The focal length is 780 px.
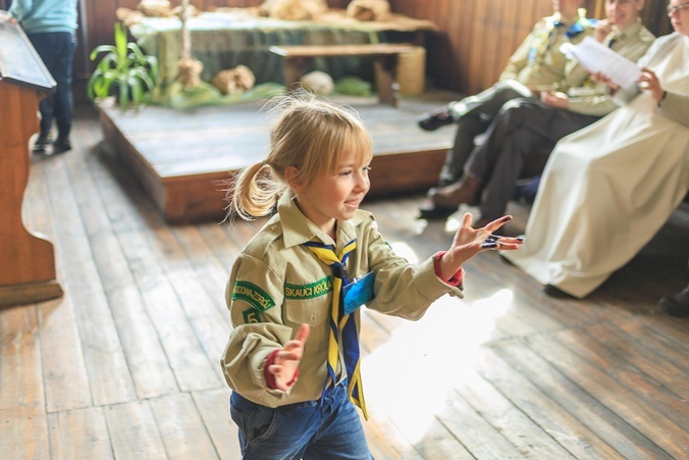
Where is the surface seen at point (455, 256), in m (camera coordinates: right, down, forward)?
(0.18, 0.04, 1.29)

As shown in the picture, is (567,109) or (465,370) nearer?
(465,370)

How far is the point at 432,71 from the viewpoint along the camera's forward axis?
6328mm

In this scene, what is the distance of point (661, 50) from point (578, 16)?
0.60 metres

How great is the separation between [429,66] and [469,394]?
446cm

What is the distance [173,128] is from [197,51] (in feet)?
3.99

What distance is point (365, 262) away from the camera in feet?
4.78

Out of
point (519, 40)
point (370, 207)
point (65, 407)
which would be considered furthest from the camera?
point (519, 40)

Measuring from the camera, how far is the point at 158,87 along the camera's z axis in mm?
5246

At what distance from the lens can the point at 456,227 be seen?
3686 millimetres

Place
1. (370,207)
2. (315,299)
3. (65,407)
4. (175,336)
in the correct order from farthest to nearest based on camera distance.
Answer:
1. (370,207)
2. (175,336)
3. (65,407)
4. (315,299)

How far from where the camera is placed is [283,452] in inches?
52.4

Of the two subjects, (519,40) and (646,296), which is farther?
(519,40)

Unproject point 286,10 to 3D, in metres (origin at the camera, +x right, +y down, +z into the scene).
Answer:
(-0.45, -1.71, 6.07)

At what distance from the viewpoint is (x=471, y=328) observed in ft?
8.86

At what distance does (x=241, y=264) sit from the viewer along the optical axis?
128 centimetres

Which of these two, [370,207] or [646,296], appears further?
[370,207]

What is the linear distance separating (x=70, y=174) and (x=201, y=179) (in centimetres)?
108

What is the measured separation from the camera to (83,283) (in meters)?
2.98

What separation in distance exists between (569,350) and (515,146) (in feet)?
3.66

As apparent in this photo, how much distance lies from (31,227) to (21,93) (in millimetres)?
1030

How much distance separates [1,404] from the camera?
215cm

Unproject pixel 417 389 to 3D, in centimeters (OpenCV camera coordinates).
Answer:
(22, 47, 231)
